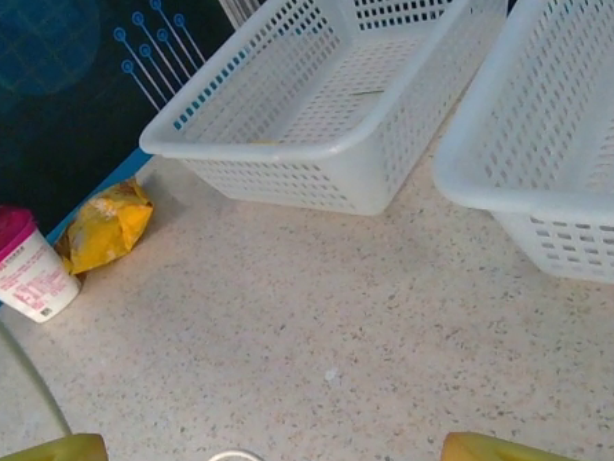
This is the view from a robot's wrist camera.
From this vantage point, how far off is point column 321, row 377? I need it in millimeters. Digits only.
360
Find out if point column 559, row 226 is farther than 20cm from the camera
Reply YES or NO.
YES
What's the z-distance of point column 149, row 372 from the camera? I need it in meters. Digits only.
0.433
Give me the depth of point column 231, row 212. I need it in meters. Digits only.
0.546
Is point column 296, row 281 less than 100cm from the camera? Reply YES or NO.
YES
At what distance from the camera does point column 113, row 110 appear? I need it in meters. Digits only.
0.756
